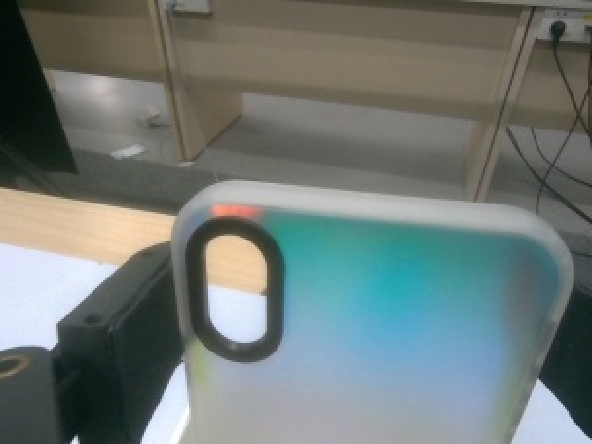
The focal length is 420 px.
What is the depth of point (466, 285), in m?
0.071
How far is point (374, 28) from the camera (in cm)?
132.0
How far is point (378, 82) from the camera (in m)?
1.422
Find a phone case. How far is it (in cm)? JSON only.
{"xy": [382, 378], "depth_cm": 8.1}
